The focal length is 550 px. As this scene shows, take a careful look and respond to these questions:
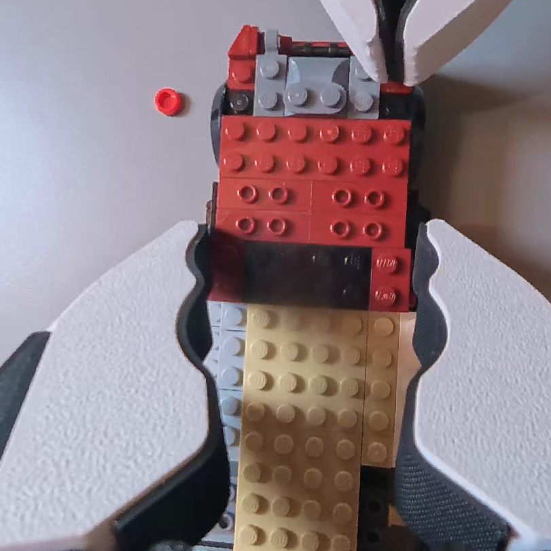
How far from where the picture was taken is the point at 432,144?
15.8cm

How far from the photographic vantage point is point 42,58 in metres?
0.180

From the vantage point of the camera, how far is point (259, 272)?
14.0 cm

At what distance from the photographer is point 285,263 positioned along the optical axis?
0.456 ft

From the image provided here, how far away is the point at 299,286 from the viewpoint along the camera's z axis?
13.9 centimetres

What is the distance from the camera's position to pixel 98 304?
10.1cm

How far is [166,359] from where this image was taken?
8.8 cm

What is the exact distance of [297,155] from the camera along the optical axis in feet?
0.452
